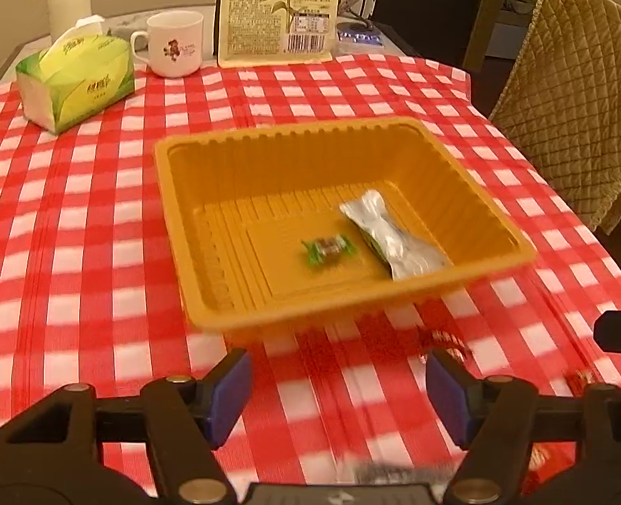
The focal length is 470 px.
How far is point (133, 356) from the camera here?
0.321 m

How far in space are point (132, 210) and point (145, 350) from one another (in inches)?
6.30

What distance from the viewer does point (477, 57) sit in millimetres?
2760

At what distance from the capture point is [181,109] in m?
0.571

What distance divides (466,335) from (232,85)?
1.538 feet

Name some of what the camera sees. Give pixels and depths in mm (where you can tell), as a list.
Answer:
- red-checked tablecloth (39, 223): 401 mm
- orange tray (203, 249)
- silver packet (392, 239): 401 mm
- small green-wrapped candy (328, 249): 396 mm

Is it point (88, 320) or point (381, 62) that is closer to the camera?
point (88, 320)

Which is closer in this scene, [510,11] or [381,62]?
[381,62]

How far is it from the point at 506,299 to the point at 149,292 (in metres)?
0.314

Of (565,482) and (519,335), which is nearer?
(565,482)

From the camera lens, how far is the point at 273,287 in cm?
37.8

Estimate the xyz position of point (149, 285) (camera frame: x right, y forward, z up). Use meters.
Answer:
(-0.134, 0.370, -0.027)

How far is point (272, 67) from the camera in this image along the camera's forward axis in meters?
0.684

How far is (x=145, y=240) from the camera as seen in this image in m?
0.403

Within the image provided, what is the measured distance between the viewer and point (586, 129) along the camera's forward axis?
2.784 feet

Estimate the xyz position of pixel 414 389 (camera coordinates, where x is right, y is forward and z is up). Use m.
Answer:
(0.076, 0.327, -0.101)

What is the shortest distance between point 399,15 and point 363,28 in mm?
290

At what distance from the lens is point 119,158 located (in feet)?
1.592
